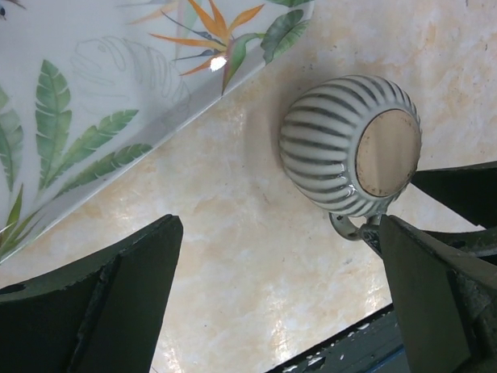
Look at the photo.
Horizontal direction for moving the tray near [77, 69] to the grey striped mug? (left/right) right
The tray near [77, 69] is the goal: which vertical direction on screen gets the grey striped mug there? up
